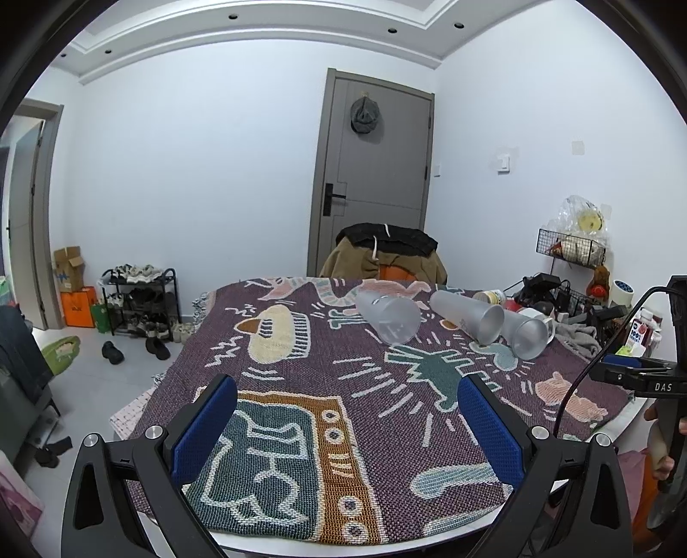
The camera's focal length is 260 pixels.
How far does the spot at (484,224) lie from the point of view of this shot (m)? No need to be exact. 1.33
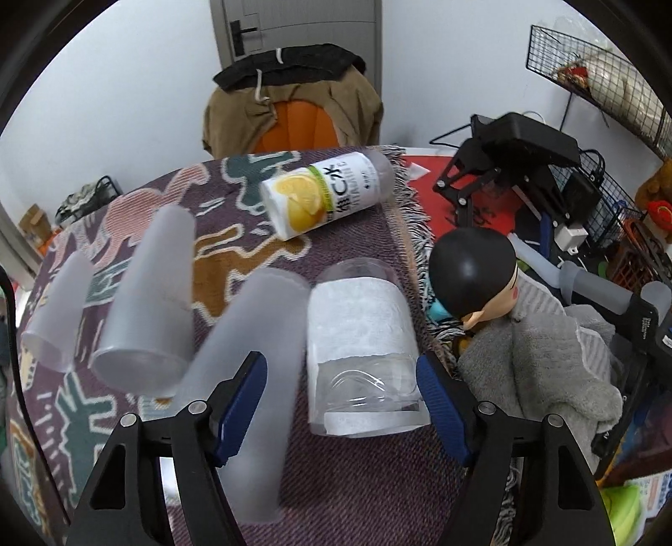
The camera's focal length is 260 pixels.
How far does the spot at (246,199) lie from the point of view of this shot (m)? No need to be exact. 0.30
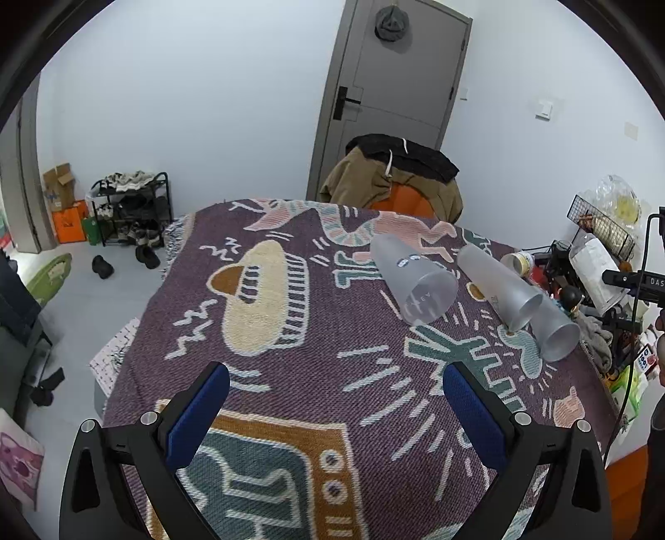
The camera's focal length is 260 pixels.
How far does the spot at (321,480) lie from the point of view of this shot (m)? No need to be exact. 0.17
